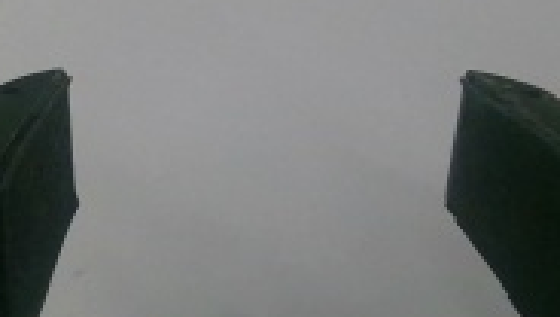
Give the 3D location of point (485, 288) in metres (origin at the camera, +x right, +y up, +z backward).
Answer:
(0.042, -0.026, -0.145)

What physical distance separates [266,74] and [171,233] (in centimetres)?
5.8

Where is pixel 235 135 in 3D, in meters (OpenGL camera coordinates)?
(-0.012, 0.006, -0.175)

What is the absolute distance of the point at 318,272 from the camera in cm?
14.8

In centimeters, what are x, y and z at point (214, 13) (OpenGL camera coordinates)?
(-2.1, 4.7, -20.9)

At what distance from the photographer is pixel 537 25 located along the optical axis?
0.20 meters

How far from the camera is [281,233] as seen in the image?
155mm

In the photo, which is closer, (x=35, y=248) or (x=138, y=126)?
(x=35, y=248)

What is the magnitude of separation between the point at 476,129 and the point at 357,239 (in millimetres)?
63

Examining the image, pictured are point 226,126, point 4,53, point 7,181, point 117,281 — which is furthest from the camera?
point 4,53

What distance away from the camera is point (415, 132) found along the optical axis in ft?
0.57

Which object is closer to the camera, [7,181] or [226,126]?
[7,181]

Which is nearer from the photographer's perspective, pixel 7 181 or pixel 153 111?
pixel 7 181

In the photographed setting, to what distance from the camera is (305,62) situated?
0.631 ft

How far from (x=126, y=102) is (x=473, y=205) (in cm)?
11.4

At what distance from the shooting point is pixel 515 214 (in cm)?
8.8

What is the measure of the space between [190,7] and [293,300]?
109 mm

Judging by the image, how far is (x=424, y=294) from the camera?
14.5 centimetres

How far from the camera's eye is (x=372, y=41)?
7.75 inches

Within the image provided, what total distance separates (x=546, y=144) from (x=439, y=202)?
79mm

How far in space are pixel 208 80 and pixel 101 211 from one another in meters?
0.05

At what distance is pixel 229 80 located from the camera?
18.8cm

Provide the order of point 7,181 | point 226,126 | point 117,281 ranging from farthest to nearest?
point 226,126 > point 117,281 > point 7,181
